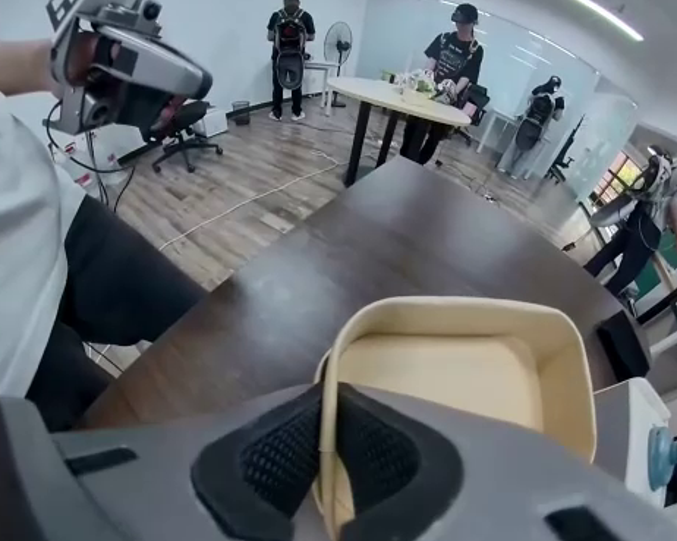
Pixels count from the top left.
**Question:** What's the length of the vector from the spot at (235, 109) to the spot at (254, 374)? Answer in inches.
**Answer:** 133.7 inches

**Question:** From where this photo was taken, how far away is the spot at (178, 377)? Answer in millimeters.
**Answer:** 148 millimeters

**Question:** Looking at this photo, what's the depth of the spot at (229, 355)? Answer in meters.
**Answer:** 0.169 meters

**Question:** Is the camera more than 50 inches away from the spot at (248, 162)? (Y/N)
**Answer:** Y

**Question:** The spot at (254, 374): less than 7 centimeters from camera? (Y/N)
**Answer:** N

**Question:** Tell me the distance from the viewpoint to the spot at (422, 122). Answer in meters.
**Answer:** 1.273 meters

